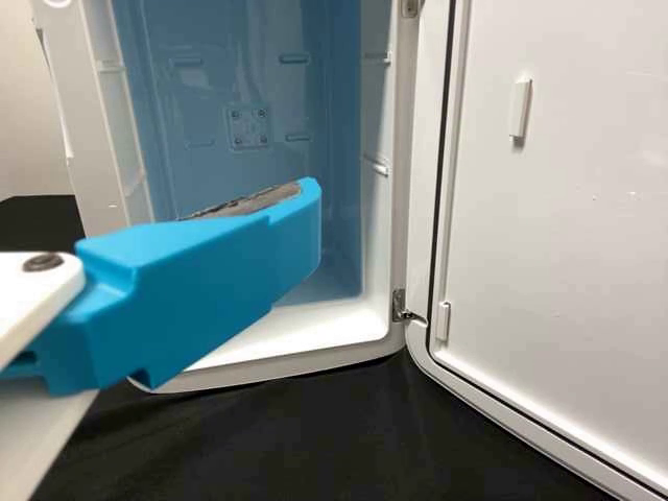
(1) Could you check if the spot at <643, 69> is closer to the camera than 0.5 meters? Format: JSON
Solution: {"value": true}
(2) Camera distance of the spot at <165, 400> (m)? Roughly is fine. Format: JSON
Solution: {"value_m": 0.41}
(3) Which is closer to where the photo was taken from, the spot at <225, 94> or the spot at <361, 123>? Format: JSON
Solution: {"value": "spot at <361, 123>"}
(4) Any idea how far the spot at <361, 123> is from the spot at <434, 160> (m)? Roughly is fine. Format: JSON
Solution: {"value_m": 0.11}
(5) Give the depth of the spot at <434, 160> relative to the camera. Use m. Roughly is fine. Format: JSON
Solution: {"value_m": 0.34}
